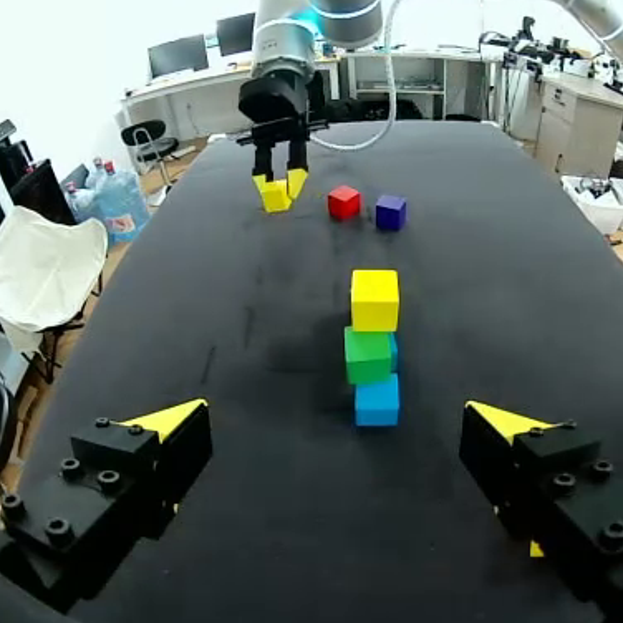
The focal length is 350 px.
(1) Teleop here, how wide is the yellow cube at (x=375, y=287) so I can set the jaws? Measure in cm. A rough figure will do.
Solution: Approximately 3 centimeters.
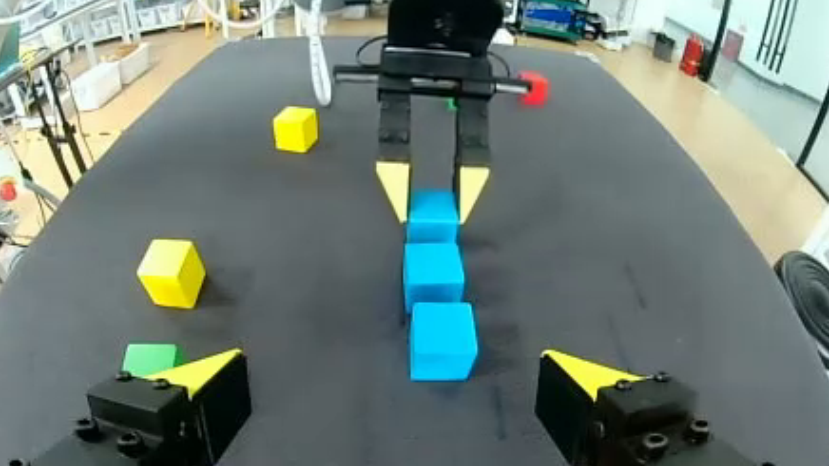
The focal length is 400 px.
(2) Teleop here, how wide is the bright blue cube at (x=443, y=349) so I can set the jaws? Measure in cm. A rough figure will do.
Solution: Approximately 3 centimeters.
